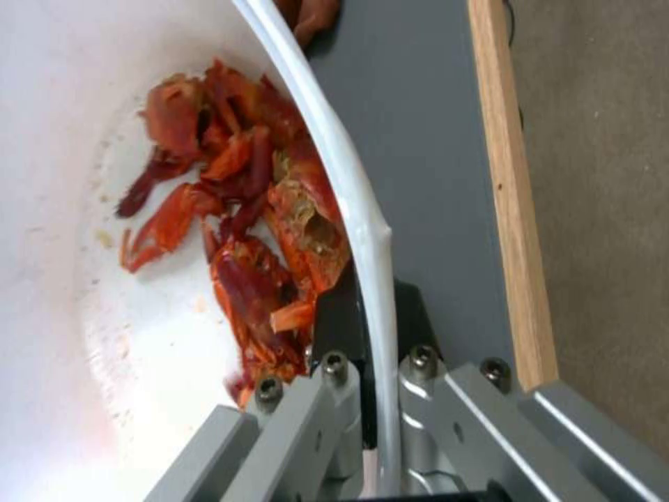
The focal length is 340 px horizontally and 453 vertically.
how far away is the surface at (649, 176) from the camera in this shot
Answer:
Roughly 27.5 in.
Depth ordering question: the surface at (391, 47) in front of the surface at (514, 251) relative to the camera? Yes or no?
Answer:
no
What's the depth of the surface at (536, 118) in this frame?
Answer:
34.7 in, roughly.
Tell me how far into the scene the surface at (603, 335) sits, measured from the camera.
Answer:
Maybe 28.4 in.
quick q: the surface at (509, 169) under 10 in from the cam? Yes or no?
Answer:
yes
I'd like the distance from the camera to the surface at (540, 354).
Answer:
I'd say 7.5 in.
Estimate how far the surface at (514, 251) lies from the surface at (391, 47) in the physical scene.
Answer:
That's roughly 7.0 in.
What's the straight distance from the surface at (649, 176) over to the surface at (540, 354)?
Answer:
Around 29.7 in.
